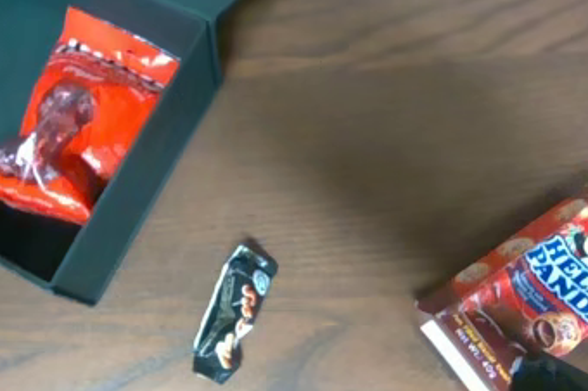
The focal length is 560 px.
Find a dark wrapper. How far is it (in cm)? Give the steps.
Location: (248, 272)
Opposite edges: (207, 377), (257, 249)
Span in pixels = sqrt((257 - 207)^2 + (377 - 249)^2) = 137 px
Physical span: about 8.3 cm
Depth = focal length * physical span / span in pixels = 560 * 8.3 / 137 = 33.9 cm
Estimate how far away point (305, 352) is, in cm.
35.2
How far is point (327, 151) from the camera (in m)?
0.391
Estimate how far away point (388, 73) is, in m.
0.407
